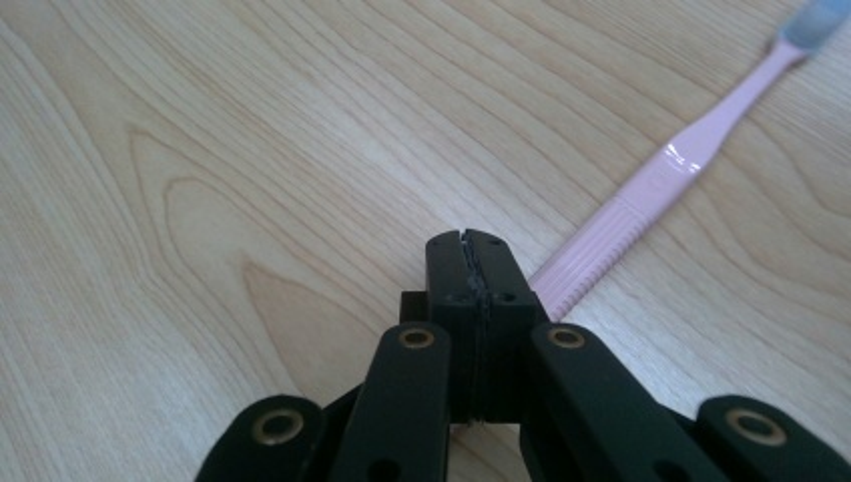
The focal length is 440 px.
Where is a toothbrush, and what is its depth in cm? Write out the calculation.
Location: (645, 195)
Opposite edges: (675, 135), (707, 166)
Size in the image = √((707 − 675)² + (166 − 135)²) = 45 px
Real size ≈ 1.2 cm
Depth = focal length × real size / size in the image = 440 × 1.2 / 45 = 11.7 cm
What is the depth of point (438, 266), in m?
0.09
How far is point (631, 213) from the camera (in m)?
0.12
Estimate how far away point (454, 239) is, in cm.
10.7
